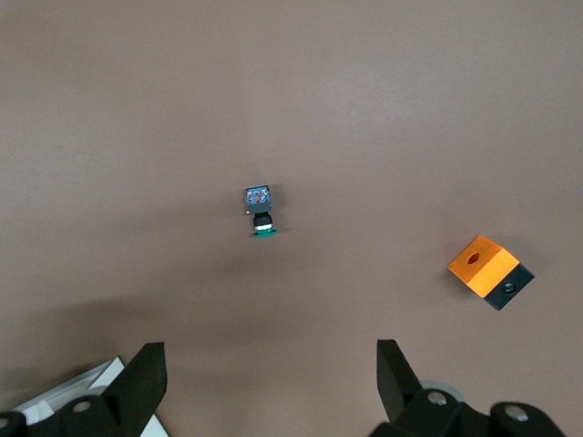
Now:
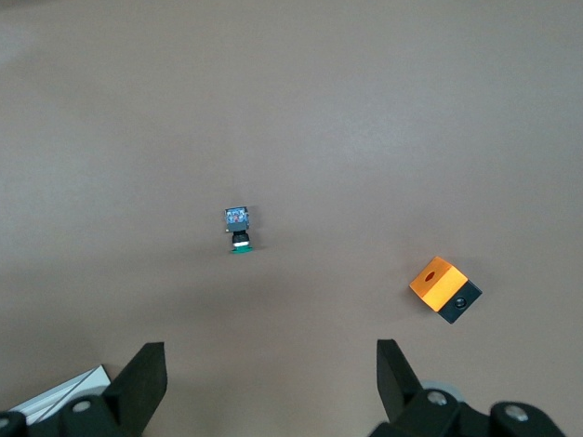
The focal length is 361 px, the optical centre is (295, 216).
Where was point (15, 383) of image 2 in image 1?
[30, 375]
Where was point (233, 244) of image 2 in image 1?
[255, 227]
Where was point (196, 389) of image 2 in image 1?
[219, 378]
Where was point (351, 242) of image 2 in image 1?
[384, 221]
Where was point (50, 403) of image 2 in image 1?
[68, 397]
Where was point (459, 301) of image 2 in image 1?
[508, 286]
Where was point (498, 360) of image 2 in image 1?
[542, 344]
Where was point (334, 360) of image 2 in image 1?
[365, 346]
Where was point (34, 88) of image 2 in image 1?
[20, 54]
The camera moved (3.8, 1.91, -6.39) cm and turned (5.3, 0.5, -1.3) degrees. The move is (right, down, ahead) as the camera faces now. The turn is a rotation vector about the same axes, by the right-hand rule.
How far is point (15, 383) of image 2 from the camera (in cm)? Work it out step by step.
In image 1: (30, 375)
Lens distortion: small
Corrected for the turn = (30, 375) rotated by (-5.3, -0.5, 1.3) degrees = (9, 411)
Disparity in y = 411 - 383 = 28 px
Pixels from centre = 411 - 216 = 195 px
Depth = (focal length * move down - pixels from centre * move ahead) / disparity = (361 * 1.91 - 195 * (-6.39)) / 28 = (689.51 - (-1246.05)) / 28 = 1935.56 / 28 = 69.1 cm
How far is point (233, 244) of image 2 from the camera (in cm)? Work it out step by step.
In image 1: (255, 227)
Lens distortion: small
Corrected for the turn = (255, 227) rotated by (-5.3, -0.5, 1.3) degrees = (251, 260)
Disparity in x = 251 - 233 = 18 px
Pixels from centre = 251 - 295 = -44 px
Depth = (focal length * move right - pixels from centre * move ahead) / disparity = (361 * 3.8 - (-44) * (-6.39)) / 18 = (1371.8 - 281.16) / 18 = 1090.64 / 18 = 60.6 cm
